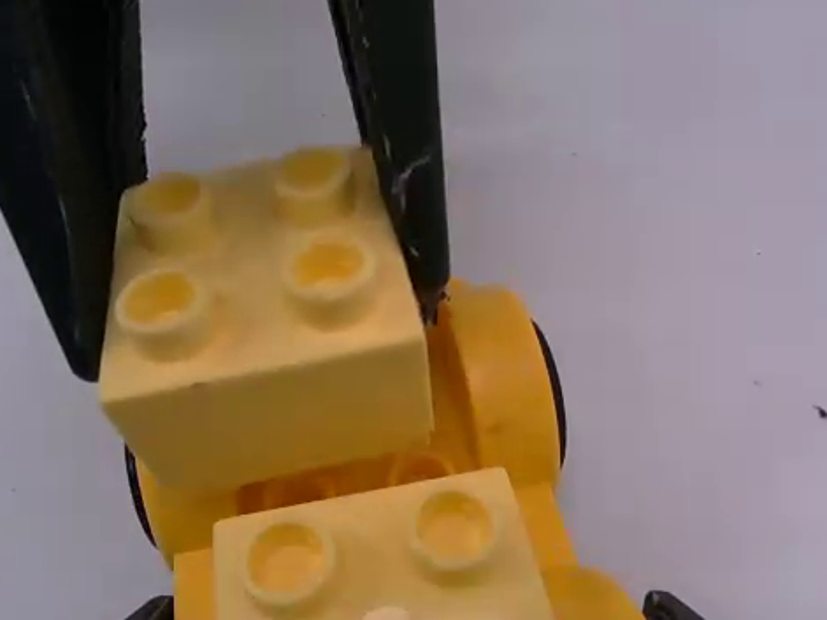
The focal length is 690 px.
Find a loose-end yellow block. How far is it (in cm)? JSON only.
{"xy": [258, 331], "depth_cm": 6.8}
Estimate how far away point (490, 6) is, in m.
0.211
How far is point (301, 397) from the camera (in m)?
0.070
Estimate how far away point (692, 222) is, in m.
0.151
